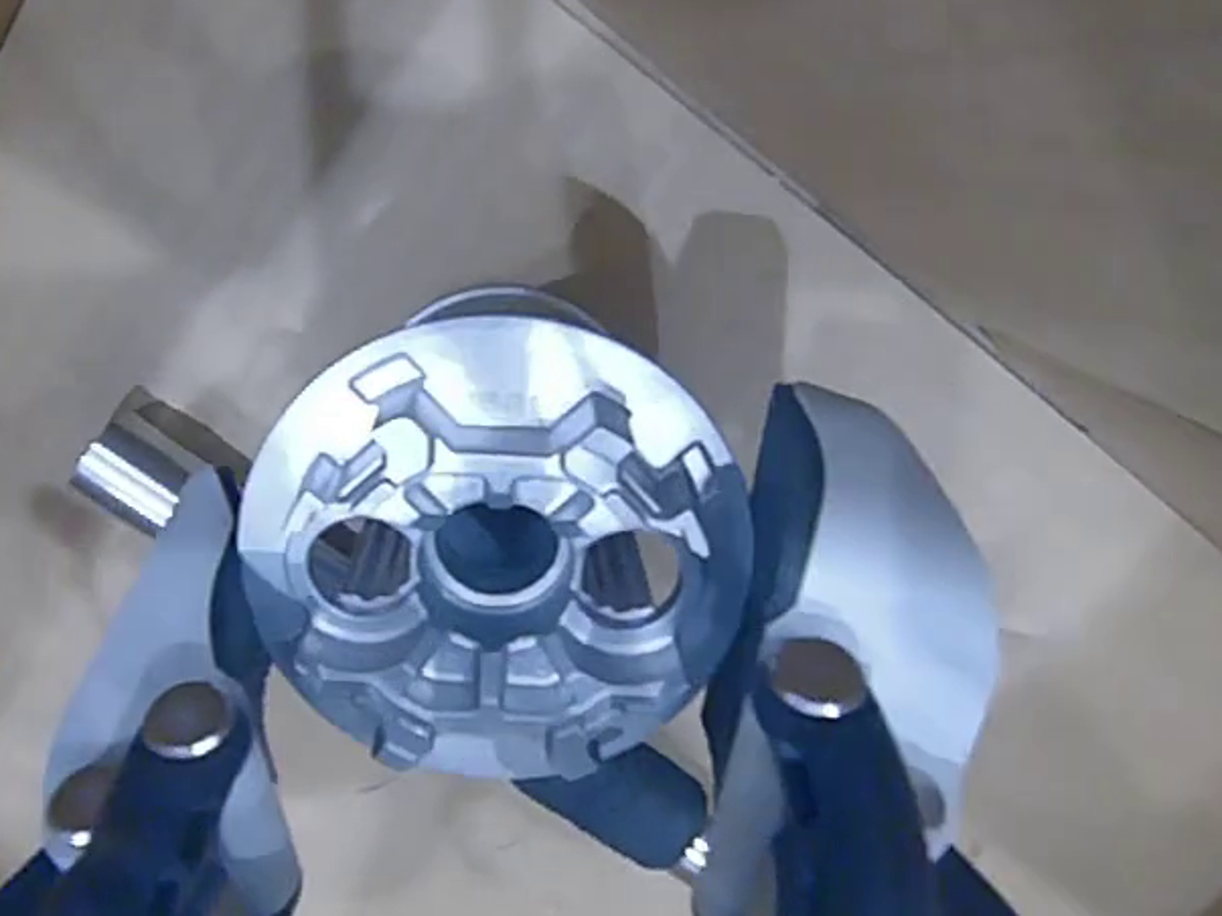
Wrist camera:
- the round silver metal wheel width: 5 cm.
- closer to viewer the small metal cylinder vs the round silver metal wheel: The round silver metal wheel.
